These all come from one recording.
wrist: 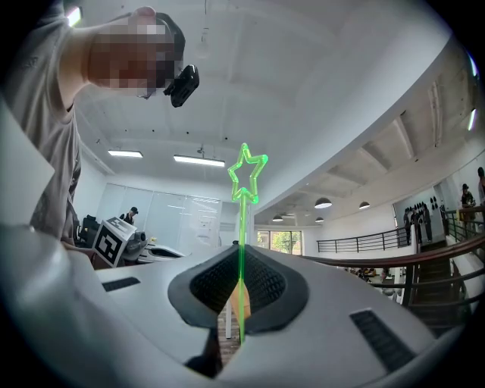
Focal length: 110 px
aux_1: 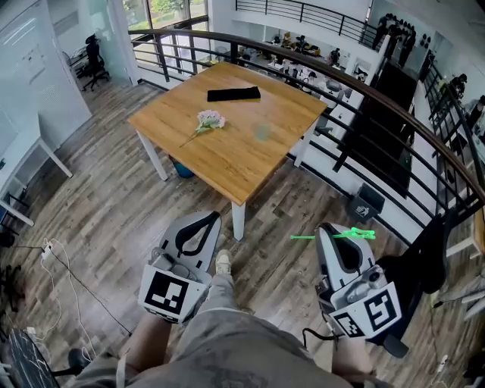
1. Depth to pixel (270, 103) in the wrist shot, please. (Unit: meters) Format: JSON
{"estimate_m": 1.94}
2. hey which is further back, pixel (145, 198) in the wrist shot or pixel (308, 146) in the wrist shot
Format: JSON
{"estimate": "pixel (145, 198) in the wrist shot"}
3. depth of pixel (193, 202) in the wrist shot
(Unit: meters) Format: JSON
{"estimate_m": 3.19}
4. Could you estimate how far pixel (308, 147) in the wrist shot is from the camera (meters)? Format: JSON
{"estimate_m": 1.52}
